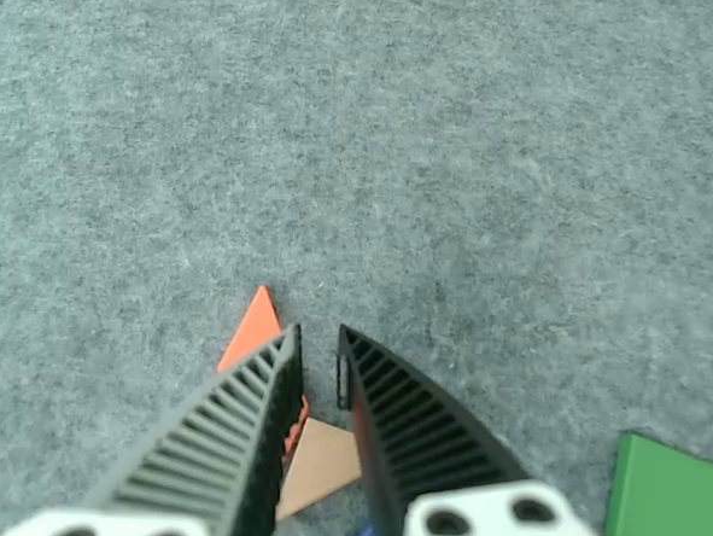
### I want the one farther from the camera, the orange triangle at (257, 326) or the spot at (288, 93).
the spot at (288, 93)

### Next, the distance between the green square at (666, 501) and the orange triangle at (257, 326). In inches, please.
5.9 inches

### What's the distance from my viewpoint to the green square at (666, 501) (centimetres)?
18.3 centimetres

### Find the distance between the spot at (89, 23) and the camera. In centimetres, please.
25.2 centimetres

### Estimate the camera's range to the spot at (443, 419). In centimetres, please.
9.6 centimetres

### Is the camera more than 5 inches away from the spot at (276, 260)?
yes

